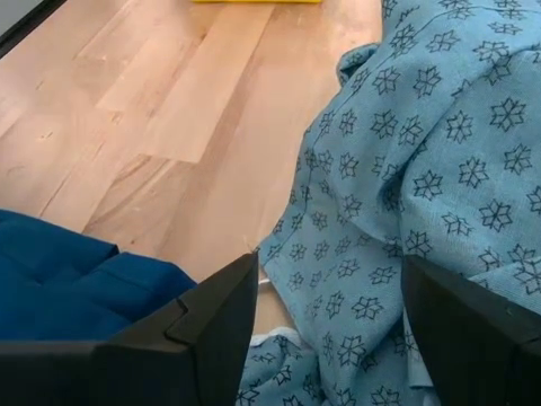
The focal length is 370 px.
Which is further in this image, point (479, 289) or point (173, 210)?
point (173, 210)

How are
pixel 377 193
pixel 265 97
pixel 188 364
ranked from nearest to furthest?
pixel 188 364 < pixel 377 193 < pixel 265 97

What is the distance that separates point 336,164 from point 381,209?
0.025m

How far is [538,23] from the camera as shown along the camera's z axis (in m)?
0.099

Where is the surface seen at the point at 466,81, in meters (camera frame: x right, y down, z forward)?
(0.053, -0.033, 0.094)

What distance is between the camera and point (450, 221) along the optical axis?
9.7 cm

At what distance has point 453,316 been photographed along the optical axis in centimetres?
7.5

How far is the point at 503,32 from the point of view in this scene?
3.76 inches

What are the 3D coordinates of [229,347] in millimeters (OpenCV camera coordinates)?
(-8, 30, 75)

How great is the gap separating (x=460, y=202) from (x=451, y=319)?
1.59 inches

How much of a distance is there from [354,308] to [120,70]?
0.867 ft

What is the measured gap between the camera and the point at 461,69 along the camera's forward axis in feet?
0.310

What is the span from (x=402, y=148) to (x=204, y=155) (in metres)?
0.156

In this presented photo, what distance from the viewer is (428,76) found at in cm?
9.8

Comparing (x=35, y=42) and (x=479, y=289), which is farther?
(x=35, y=42)

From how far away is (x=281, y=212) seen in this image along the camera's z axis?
207 mm

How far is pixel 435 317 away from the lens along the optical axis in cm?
8.2
